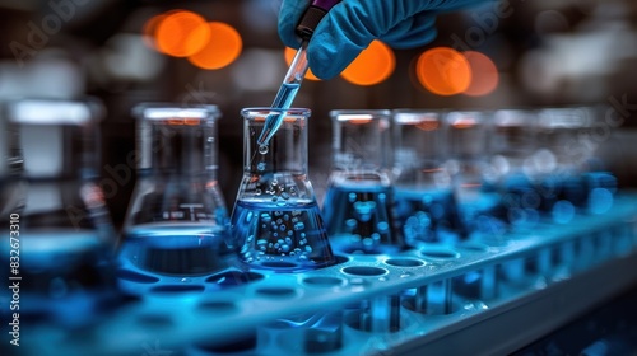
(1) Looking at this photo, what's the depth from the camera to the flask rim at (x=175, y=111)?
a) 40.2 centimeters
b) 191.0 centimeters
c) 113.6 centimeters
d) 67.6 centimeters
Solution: a
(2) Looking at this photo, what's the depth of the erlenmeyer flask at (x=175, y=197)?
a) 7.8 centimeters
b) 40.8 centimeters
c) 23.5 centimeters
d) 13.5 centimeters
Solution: b
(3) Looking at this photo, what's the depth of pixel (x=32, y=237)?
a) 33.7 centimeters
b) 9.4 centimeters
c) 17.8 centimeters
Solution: a
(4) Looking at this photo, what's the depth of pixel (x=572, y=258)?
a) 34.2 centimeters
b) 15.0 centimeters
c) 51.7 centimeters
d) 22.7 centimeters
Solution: c
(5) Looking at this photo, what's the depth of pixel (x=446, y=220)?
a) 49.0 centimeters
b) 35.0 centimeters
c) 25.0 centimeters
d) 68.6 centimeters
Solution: a
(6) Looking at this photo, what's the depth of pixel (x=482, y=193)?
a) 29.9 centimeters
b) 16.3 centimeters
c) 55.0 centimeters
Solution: c
